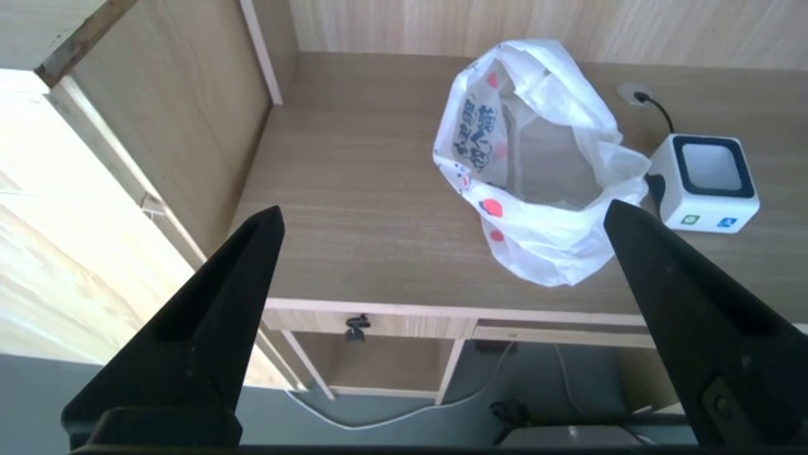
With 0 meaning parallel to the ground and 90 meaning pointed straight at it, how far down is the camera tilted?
56 degrees

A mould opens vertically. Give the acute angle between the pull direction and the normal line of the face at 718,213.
79 degrees

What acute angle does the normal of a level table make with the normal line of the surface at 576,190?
10 degrees

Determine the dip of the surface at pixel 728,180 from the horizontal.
6 degrees

